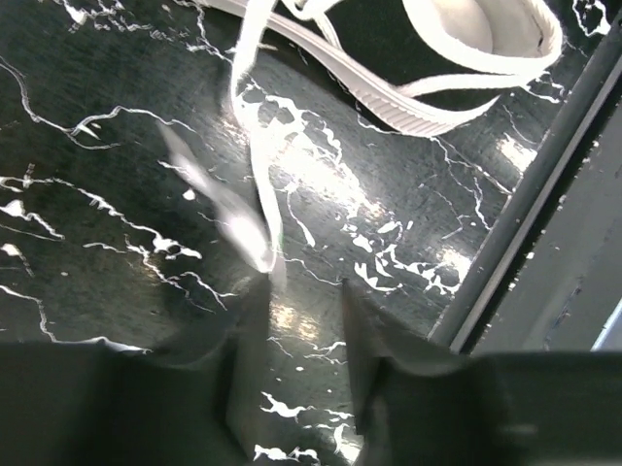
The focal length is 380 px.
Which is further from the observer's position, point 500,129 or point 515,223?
point 515,223

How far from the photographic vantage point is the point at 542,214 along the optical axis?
294 millimetres

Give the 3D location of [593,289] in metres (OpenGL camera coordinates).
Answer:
(0.239, -0.045, -0.319)

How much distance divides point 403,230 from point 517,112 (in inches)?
4.64

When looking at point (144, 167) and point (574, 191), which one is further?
point (574, 191)

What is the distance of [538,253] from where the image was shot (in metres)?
0.295

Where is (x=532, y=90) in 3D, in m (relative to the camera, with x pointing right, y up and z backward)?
(0.155, 0.103, -0.264)

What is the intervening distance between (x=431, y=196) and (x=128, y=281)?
0.195 metres

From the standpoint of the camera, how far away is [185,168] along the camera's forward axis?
0.205 m

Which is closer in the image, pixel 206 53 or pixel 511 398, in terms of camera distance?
pixel 511 398

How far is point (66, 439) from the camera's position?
0.029 metres

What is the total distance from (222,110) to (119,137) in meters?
0.054

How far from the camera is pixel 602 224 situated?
307 mm

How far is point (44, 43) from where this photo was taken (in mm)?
175

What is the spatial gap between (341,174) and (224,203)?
0.238ft

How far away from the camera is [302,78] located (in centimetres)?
21.4

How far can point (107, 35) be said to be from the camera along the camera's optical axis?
7.15 inches
